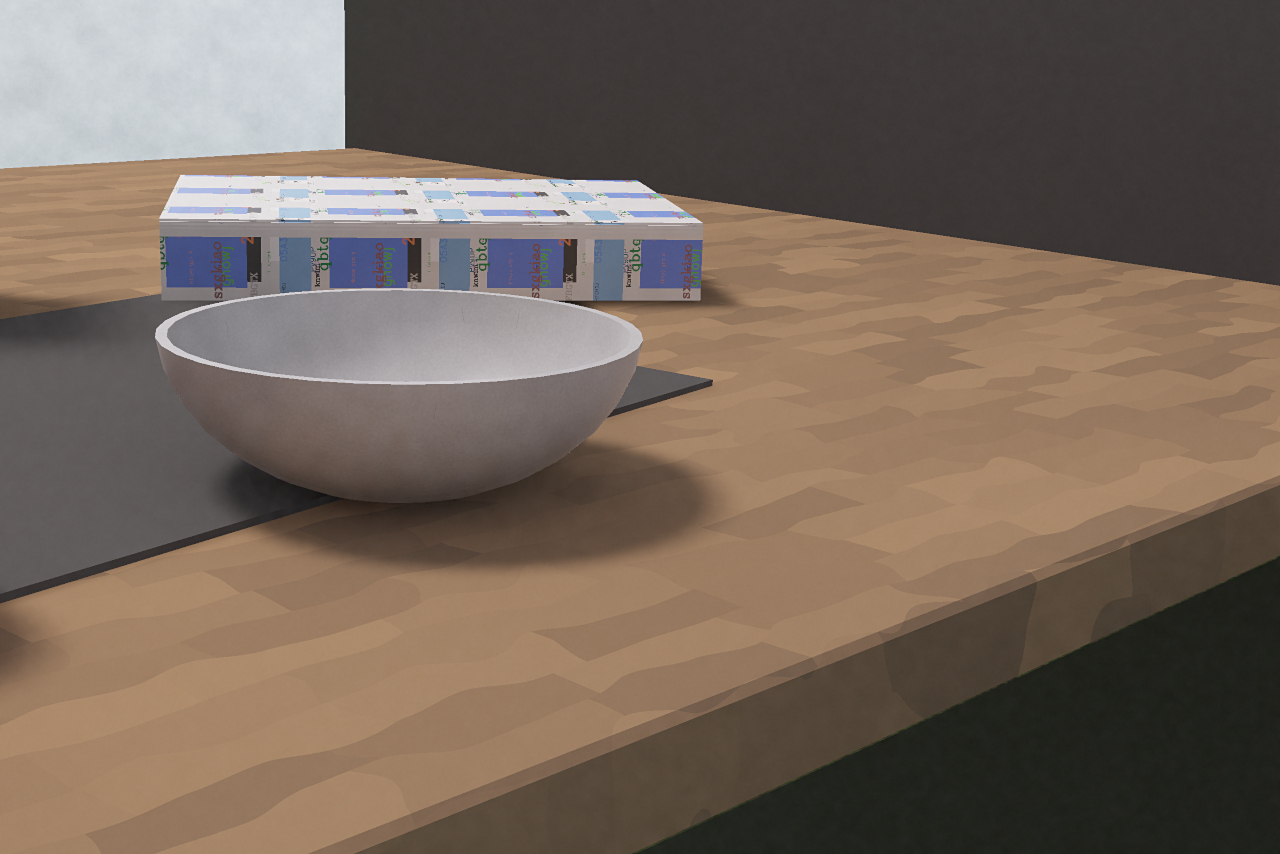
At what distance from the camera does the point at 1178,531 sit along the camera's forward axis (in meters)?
0.504

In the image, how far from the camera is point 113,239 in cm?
92.1

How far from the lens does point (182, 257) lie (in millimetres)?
750

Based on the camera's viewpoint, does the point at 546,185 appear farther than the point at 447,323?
Yes

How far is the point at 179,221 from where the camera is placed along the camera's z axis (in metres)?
0.746

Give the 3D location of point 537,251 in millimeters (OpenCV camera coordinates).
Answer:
(-44, -75, 777)

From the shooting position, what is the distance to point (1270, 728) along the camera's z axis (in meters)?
0.944

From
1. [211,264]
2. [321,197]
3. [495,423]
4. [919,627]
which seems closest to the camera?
[919,627]

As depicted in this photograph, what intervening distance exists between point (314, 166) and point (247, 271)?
1.743ft

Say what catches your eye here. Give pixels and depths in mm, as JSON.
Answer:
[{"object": "book", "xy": [426, 238], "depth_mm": 767}]

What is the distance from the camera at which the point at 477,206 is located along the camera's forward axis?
81.6cm

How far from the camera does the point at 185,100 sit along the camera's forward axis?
8.870 ft

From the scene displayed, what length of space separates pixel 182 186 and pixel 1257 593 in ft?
1.889

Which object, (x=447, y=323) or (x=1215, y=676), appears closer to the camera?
(x=447, y=323)

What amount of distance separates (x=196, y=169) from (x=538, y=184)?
1.352 ft

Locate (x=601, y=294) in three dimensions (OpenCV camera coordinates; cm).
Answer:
(-1.7, -5.7, 78.7)

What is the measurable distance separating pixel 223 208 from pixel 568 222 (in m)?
0.149

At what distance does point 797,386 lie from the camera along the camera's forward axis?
0.647 metres
